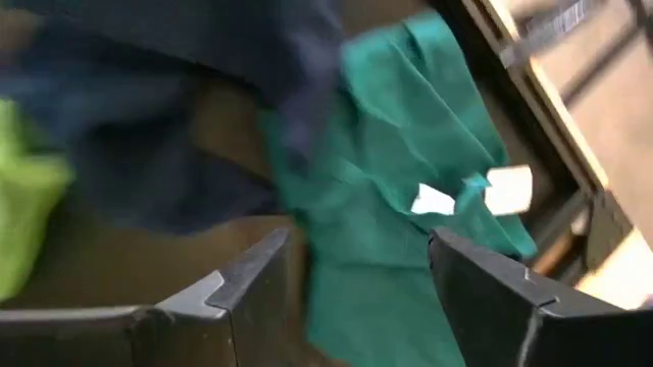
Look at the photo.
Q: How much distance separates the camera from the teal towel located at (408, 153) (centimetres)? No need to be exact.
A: 25 centimetres
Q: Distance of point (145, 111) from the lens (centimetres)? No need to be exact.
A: 18 centimetres
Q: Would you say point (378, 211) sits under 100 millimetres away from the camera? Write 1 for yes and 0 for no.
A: 0
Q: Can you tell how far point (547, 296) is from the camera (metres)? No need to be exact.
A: 0.06 metres
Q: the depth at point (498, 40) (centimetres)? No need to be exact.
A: 26 centimetres
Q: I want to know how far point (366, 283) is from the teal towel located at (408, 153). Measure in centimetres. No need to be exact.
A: 10 centimetres
